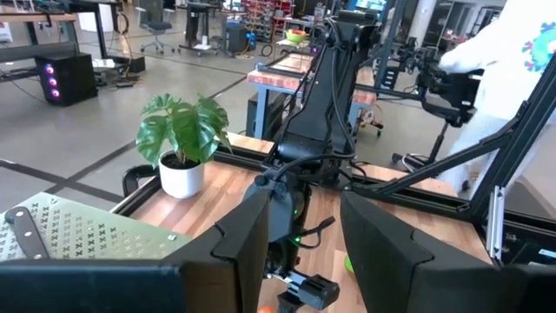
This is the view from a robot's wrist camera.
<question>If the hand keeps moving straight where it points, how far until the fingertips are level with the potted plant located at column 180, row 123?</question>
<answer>Roughly 39.2 cm ahead of the tips.</answer>
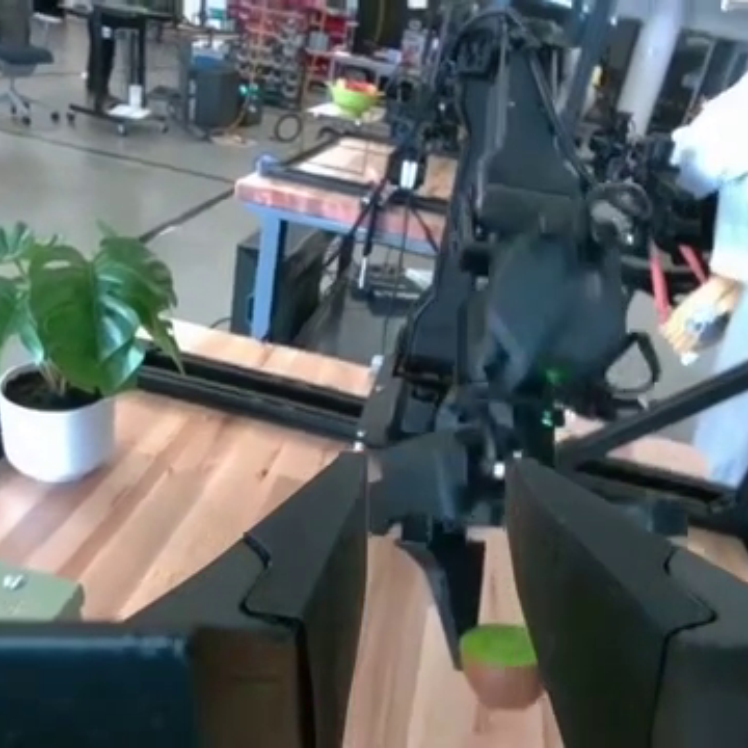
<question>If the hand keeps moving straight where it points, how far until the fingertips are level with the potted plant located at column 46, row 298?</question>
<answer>Roughly 36.9 cm ahead of the tips.</answer>
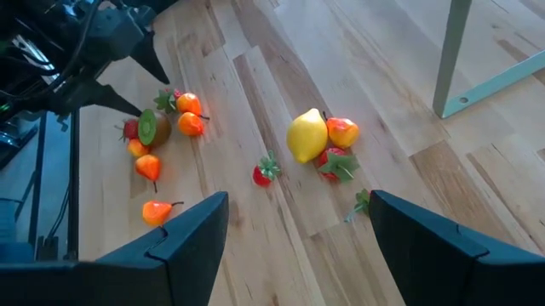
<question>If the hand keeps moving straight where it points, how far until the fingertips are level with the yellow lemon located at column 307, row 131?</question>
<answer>Roughly 17.7 cm ahead of the tips.</answer>
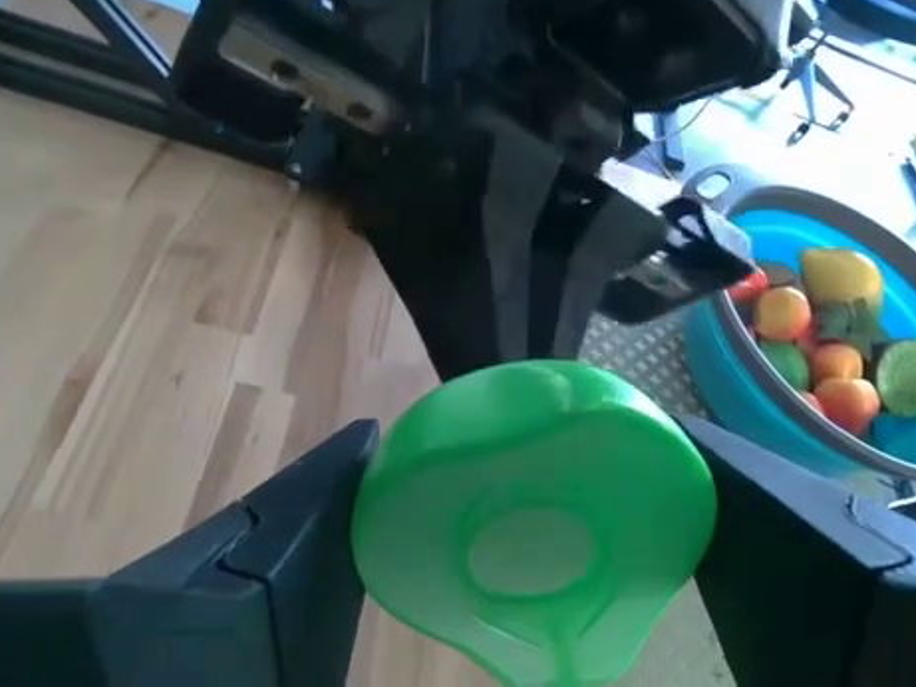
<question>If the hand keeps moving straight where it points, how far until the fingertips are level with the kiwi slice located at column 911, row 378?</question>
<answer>Roughly 25.3 cm ahead of the tips.</answer>
